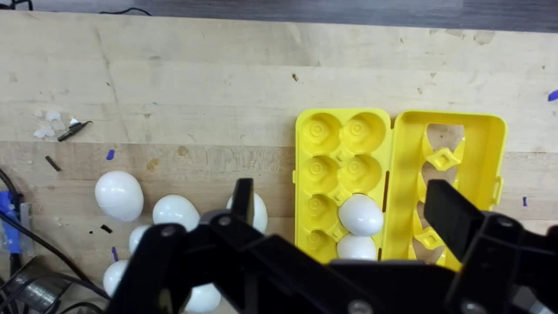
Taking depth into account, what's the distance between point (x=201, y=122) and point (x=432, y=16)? 123.2 centimeters.
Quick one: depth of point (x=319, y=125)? 36.8 centimeters.
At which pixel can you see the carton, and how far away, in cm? (x=405, y=166), 38.7 centimeters
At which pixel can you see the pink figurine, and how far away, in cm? I don't see the pink figurine anywhere in the frame.
